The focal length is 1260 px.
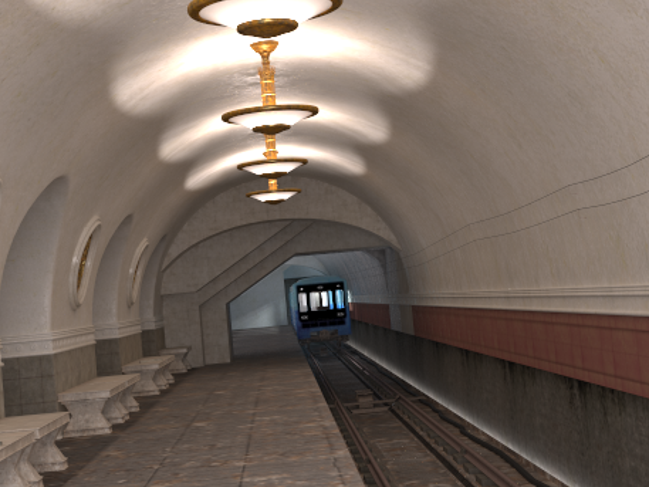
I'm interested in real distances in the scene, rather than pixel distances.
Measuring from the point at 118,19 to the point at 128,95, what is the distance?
282 cm

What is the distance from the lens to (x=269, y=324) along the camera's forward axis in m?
65.1

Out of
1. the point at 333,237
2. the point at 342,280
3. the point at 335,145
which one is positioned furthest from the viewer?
the point at 342,280

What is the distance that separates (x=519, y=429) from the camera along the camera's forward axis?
16.9m

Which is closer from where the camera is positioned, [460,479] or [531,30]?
[531,30]

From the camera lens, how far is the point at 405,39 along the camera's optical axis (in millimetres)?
11865

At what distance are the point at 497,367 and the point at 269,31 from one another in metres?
11.0

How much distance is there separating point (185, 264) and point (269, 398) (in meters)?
10.7

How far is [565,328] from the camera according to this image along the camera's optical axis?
13.1 meters

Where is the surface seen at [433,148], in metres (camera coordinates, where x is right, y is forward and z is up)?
(1.42, 16.31, 1.24)

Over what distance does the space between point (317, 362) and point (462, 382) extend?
72.3 feet

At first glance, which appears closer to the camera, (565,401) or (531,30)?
(531,30)

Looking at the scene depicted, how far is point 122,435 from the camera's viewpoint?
14309mm

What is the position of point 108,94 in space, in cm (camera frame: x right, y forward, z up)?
(-209, 1219, 145)

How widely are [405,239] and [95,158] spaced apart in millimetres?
12472

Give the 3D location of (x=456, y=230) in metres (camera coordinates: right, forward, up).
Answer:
(2.00, 19.07, 0.20)

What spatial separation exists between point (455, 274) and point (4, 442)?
12222 millimetres

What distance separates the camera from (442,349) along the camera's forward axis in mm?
24247

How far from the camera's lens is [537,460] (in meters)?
15.8

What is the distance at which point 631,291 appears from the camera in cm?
1047

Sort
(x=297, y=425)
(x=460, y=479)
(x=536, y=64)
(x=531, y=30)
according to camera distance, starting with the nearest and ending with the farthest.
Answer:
(x=531, y=30)
(x=536, y=64)
(x=297, y=425)
(x=460, y=479)

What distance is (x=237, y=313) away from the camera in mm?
64813

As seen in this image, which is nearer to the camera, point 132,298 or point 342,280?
point 132,298
